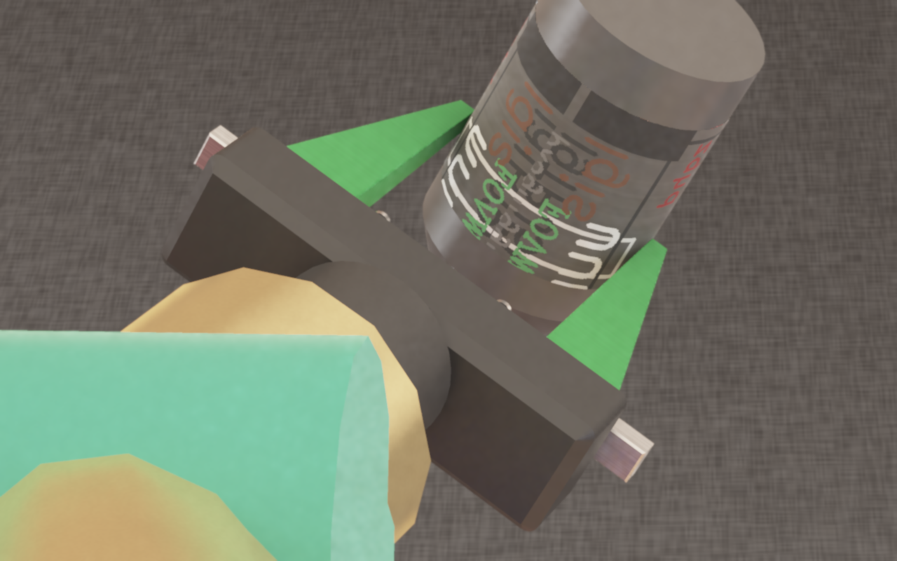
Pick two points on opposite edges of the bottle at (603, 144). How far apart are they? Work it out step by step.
True size ~ 5.3 cm
Edges: (494, 75), (681, 194)
Size in the image = sqrt((681 - 494)**2 + (194 - 75)**2) = 222 px
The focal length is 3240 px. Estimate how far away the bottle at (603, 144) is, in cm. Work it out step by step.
Distance from the camera = focal length * true size / size in the image = 3240 * 5.3 / 222 = 77.4 cm
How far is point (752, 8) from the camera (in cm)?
322.3
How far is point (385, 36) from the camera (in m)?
3.217
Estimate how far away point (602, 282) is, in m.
0.791
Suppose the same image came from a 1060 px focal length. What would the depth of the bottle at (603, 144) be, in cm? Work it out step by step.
Distance from the camera = focal length * true size / size in the image = 1060 * 5.3 / 222 = 25.3 cm
